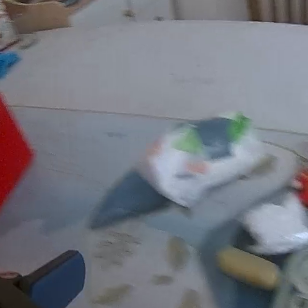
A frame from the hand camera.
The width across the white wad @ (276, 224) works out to 5.1 centimeters.
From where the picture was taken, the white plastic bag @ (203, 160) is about 33.2 centimeters away.
